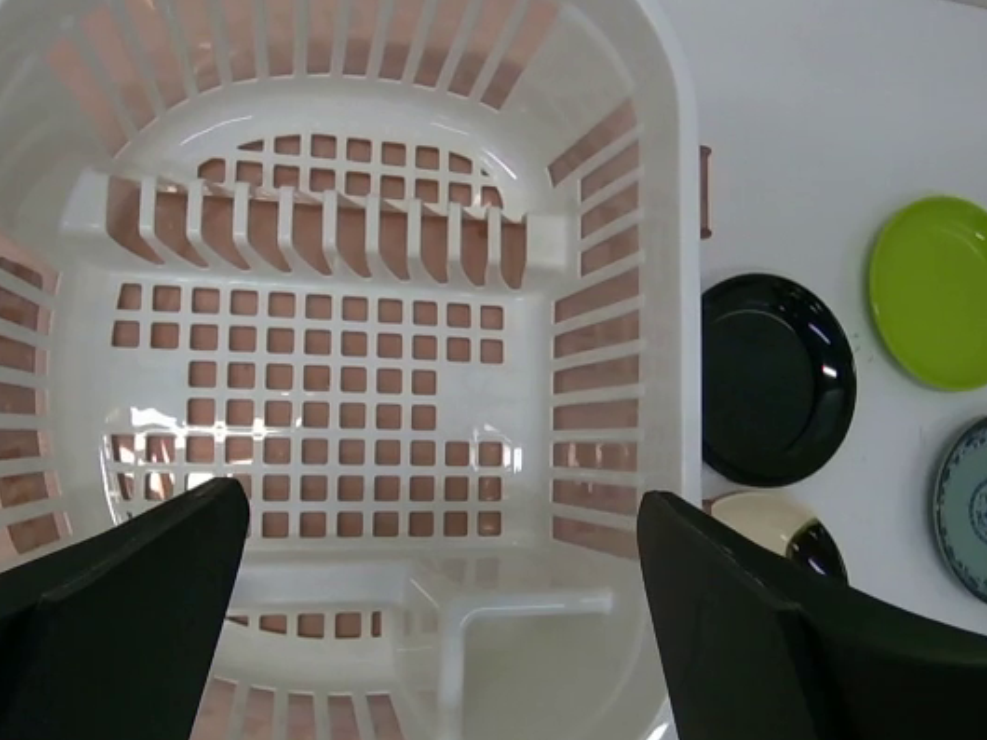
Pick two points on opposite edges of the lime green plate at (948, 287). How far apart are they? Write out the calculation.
Real size ≈ 14.8 cm
Opposite edges: (950, 198), (950, 388)
Size in pixels = 388 − 198 = 190 px
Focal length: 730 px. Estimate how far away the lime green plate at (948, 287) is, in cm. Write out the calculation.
Distance = focal length × real size ÷ size in pixels = 730 × 14.8 ÷ 190 = 56.9 cm
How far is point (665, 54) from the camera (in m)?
0.34
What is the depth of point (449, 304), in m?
0.47
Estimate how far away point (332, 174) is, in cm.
45.5
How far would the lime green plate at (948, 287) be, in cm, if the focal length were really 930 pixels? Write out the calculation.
Distance = focal length × real size ÷ size in pixels = 930 × 14.8 ÷ 190 = 72.4 cm
